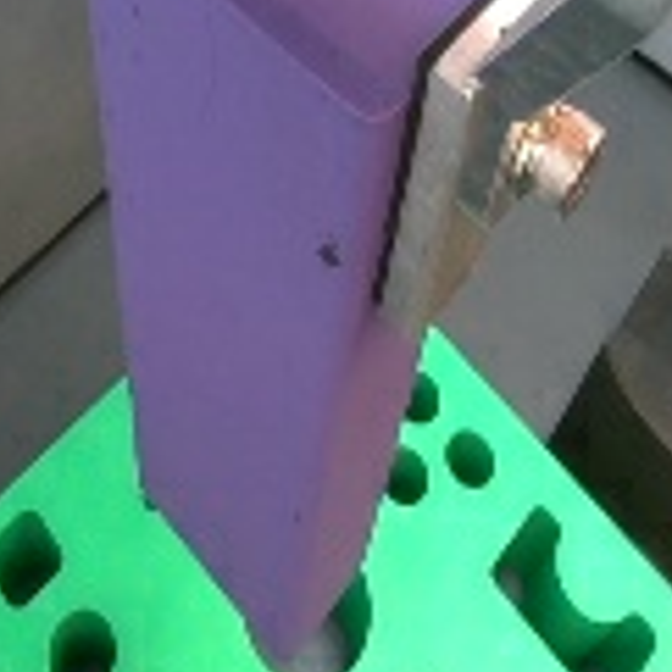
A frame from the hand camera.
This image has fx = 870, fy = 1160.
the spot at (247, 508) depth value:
19.9 cm
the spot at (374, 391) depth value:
17.0 cm
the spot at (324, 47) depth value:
12.0 cm
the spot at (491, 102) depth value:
11.5 cm
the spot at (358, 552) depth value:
23.2 cm
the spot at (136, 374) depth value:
21.0 cm
